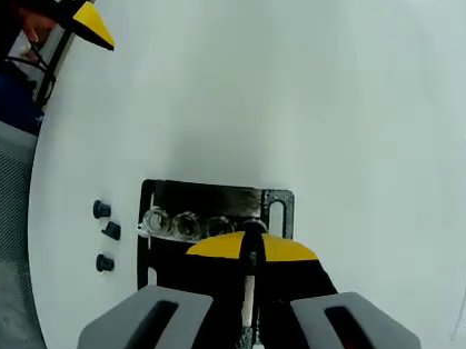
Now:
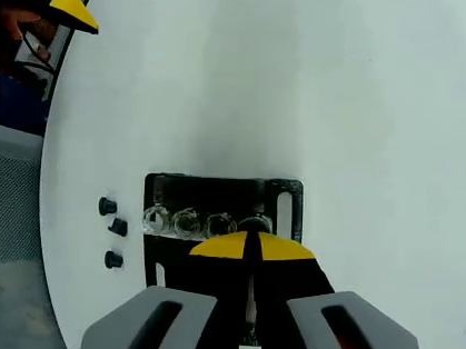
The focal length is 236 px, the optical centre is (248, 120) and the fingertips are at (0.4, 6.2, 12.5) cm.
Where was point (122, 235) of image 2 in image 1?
[116, 238]
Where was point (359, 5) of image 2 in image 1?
[350, 30]
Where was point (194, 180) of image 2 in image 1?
[190, 186]
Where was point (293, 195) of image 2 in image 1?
[284, 204]
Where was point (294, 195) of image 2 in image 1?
[285, 204]
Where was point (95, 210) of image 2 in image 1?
[88, 212]
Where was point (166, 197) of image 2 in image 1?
[165, 201]
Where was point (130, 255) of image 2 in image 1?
[122, 259]
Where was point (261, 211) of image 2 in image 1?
[257, 216]
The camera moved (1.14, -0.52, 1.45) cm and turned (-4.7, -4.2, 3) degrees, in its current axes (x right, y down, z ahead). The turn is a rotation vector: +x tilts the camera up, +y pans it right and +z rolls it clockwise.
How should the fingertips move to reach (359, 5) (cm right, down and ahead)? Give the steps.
In image 1: (350, 30)
Lens distortion: too large to triangulate
Estimated depth ≈ 22.8 cm
Right of the camera ≈ 12.9 cm
Down from the camera ≈ -13.4 cm
From the fingertips = (right, down, depth) - fingertips = (12.9, -13.4, 22.8) - (0.4, 6.2, 12.5) = (12.5, -19.6, 10.3) cm
Between the fingers? no
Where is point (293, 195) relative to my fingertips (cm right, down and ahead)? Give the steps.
In image 1: (284, 204)
Lens distortion: too large to triangulate
Estimated depth ≈ 17.3 cm
Right of the camera ≈ 3.4 cm
Down from the camera ≈ 5.8 cm
From the fingertips = (right, down, depth) - fingertips = (3.4, 5.8, 17.3) - (0.4, 6.2, 12.5) = (3.0, -0.4, 4.8) cm
Between the fingers? no
